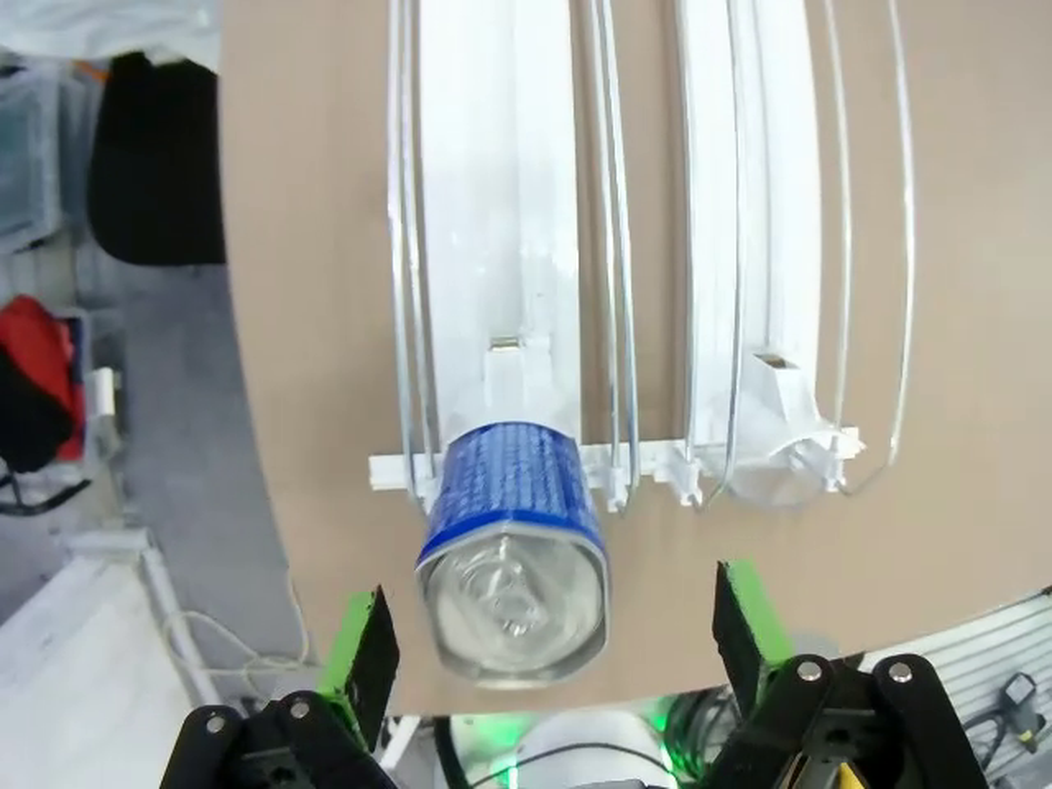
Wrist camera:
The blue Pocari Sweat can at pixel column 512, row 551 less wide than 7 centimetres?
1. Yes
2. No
1
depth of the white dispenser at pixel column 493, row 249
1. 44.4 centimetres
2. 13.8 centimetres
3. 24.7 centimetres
3
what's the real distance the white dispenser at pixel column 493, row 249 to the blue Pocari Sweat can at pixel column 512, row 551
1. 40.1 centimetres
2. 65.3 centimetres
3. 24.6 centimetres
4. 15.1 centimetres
4
